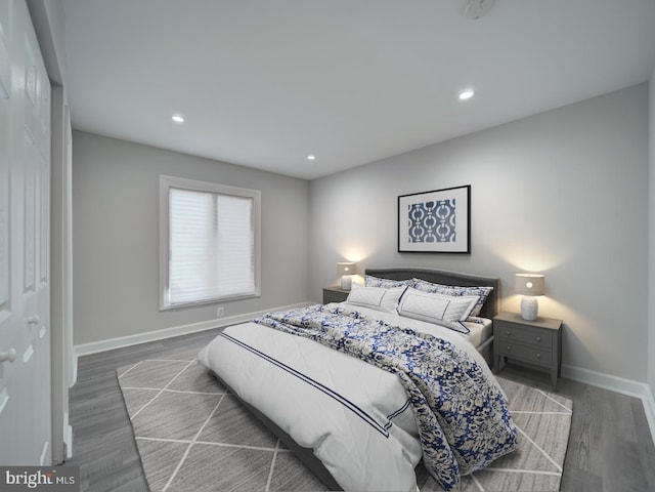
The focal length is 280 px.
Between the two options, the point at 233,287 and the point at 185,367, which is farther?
the point at 233,287

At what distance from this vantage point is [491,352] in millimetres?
2969

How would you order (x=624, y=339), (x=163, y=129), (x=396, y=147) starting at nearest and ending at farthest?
1. (x=624, y=339)
2. (x=163, y=129)
3. (x=396, y=147)

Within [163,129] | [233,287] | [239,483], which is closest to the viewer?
[239,483]

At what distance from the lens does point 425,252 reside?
379 cm

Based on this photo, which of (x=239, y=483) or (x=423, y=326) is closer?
(x=239, y=483)

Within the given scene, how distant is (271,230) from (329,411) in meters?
3.82

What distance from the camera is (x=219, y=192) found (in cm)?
435

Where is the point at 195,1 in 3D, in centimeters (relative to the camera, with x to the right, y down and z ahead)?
(-74, -137, 159)

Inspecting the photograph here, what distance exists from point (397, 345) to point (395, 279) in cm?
207

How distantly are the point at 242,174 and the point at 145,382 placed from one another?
3.14 metres

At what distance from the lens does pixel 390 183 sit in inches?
166

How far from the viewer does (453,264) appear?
354 cm

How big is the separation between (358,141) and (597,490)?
3534mm

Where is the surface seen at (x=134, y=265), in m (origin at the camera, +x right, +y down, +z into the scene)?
(-2.47, 0.26, 3.65)

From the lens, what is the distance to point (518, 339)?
266cm

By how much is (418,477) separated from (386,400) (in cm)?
48

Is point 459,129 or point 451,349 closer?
point 451,349

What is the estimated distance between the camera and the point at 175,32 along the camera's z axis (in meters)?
1.81

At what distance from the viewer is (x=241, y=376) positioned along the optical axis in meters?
2.11

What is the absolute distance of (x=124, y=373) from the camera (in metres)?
2.80

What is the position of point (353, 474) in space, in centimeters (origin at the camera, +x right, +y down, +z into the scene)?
(12, 103, 129)

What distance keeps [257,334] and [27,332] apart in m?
1.63
